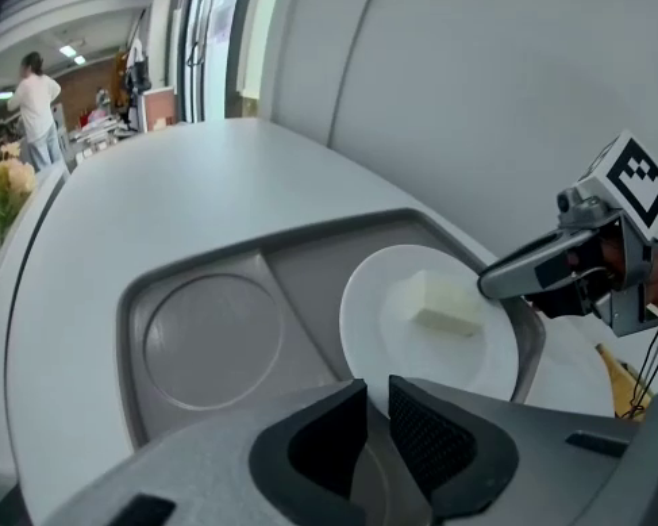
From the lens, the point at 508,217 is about 31.3 centimeters away.
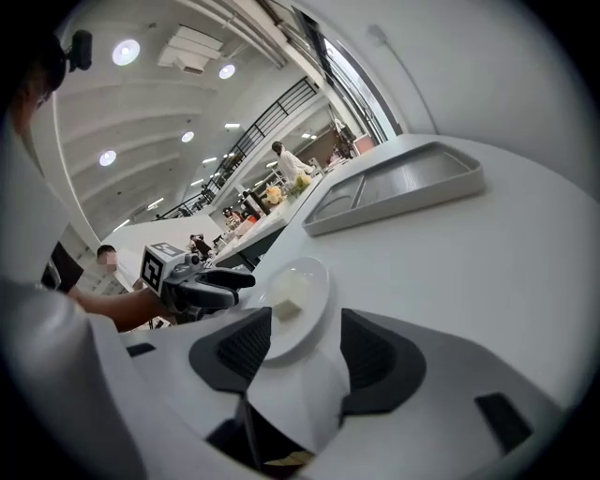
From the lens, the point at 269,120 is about 412.2 centimeters away.
